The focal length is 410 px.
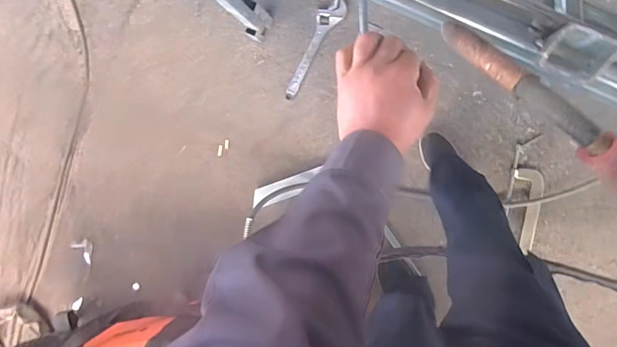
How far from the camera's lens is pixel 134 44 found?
1.432 m

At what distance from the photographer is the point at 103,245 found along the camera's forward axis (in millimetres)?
1520

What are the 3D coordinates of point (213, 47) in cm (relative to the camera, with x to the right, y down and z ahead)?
(-31.3, -42.5, 139.0)

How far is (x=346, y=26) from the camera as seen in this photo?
1.297m

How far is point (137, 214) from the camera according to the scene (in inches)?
59.33

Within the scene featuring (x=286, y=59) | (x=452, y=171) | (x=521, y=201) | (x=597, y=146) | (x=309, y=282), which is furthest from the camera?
(x=286, y=59)

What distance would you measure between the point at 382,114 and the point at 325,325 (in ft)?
0.652

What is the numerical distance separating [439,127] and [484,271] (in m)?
0.753

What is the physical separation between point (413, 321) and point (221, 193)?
2.881 ft

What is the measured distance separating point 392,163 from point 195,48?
46.62 inches

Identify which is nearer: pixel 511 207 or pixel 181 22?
pixel 511 207

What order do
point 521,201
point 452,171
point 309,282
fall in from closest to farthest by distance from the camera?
point 309,282 → point 452,171 → point 521,201

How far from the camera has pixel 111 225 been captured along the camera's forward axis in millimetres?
1518

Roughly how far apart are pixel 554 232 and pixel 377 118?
44.25 inches

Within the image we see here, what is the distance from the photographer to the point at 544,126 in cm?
120.9

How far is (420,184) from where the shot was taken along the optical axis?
1267mm

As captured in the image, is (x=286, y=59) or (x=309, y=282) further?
(x=286, y=59)

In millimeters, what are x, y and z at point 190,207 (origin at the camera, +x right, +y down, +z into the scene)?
(-402, 115, 1475)

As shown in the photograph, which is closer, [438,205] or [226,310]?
[226,310]

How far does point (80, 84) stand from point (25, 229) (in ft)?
1.839

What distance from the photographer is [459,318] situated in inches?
24.20

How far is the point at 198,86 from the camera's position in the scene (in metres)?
1.407

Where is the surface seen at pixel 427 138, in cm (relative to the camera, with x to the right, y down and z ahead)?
(37.0, -10.8, 122.7)
